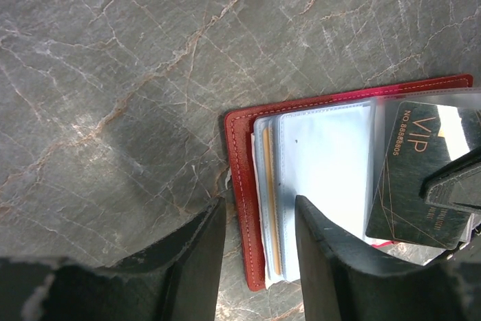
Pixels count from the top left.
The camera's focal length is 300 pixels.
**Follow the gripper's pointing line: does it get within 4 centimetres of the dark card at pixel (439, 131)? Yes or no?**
No.

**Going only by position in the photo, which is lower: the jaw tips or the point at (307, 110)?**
The jaw tips are lower in the photo.

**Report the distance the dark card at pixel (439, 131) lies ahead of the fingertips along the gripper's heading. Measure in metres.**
Estimated 0.031 metres.

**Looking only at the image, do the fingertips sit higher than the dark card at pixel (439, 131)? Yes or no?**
No.

